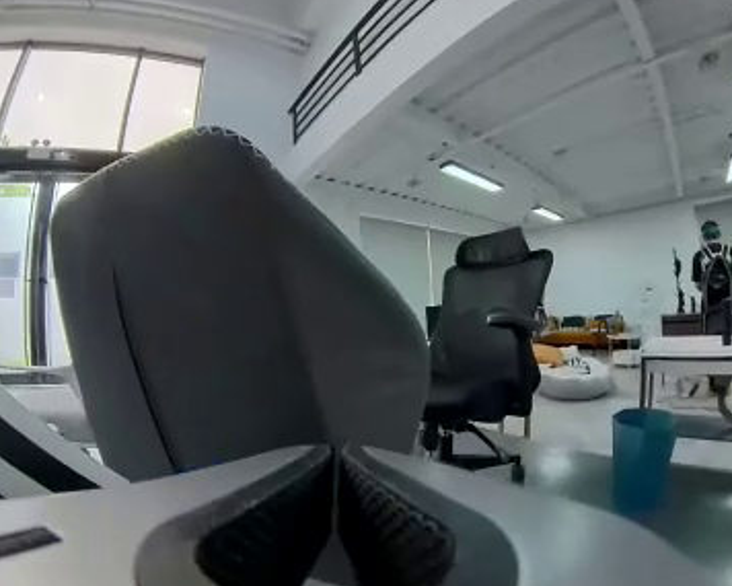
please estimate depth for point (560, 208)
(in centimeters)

562.1

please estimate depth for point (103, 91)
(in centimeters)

293.8

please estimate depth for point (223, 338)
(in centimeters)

19.9

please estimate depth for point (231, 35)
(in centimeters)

365.0

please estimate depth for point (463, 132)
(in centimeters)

318.1

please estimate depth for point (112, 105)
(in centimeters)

301.2

